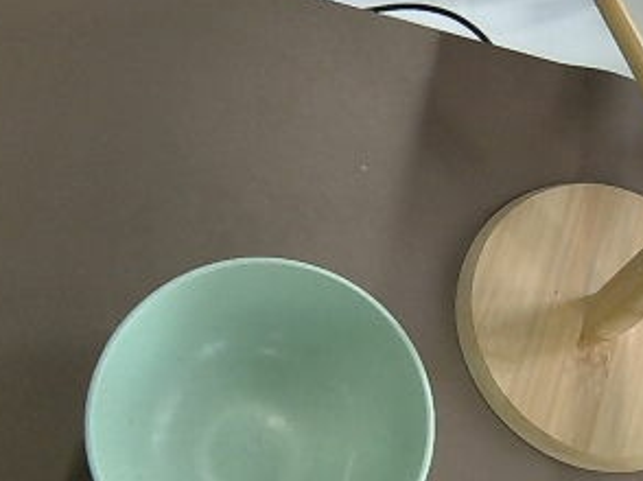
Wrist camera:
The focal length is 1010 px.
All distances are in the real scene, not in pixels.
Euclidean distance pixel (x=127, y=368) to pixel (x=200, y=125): 0.147 meters
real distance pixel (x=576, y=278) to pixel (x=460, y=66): 0.135 meters
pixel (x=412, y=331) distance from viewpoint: 0.482 meters
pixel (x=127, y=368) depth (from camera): 0.410 meters
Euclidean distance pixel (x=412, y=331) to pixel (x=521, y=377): 0.057 meters
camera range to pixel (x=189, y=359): 0.434 meters
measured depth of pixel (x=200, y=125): 0.510 meters
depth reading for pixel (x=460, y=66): 0.545 meters
